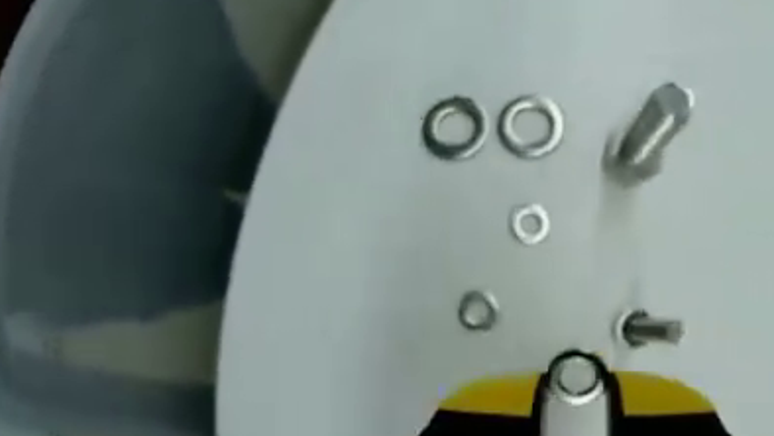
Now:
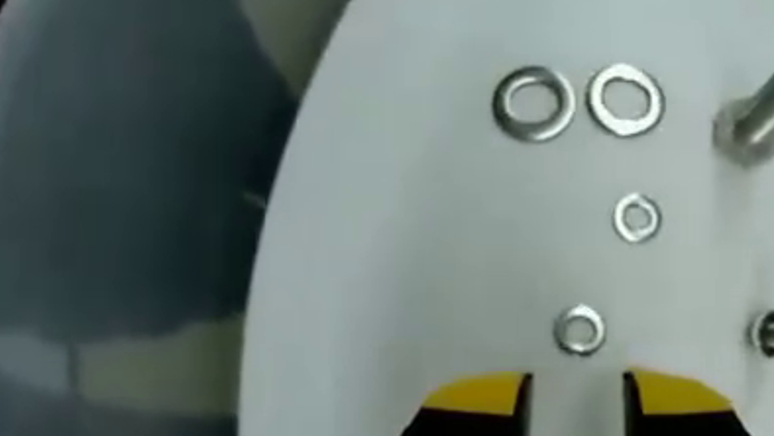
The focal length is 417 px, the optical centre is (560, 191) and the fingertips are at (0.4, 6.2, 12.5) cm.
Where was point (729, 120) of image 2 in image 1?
[615, 144]
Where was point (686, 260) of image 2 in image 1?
[569, 261]
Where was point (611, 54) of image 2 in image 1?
[524, 86]
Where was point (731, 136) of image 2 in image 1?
[616, 158]
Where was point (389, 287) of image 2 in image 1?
[337, 276]
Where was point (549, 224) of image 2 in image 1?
[460, 227]
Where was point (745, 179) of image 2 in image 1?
[625, 195]
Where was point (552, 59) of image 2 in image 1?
[474, 90]
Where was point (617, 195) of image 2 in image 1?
[517, 206]
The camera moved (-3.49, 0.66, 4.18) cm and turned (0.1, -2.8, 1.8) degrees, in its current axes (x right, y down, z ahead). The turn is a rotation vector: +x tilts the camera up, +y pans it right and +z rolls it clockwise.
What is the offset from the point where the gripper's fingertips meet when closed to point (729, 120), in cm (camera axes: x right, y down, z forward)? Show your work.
Same point in image 1: (615, 144)
Lens distortion: too large to triangulate
Depth ≈ 17.2 cm
Right of the camera ≈ 7.5 cm
Down from the camera ≈ -3.1 cm
From the fingertips = (right, down, depth) - fingertips = (7.5, -3.1, 17.2) - (0.4, 6.2, 12.5) = (7.1, -9.3, 4.7) cm
Between the fingers? no
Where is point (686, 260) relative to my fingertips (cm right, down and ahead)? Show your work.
Same point in image 1: (569, 261)
Lens distortion: small
Corrected for the turn = (569, 261) rotated by (-0.1, 2.8, -1.8) degrees = (592, 261)
Parallax in x = 592 - 686 = -94 px
Pixels from centre = 592 - 560 = 32 px
Depth = (focal length * move right - pixels from centre * move ahead) / parallax = (417 * (-3.49) - 32 * 4.18) / (-94) = (-1455.33 - 133.76) / (-94) = -1589.09 / (-94) = 16.9 cm
Right of the camera ≈ 5.3 cm
Down from the camera ≈ 2.9 cm
From the fingertips = (right, down, depth) - fingertips = (5.3, 2.9, 16.9) - (0.4, 6.2, 12.5) = (4.9, -3.3, 4.4) cm
Between the fingers? no
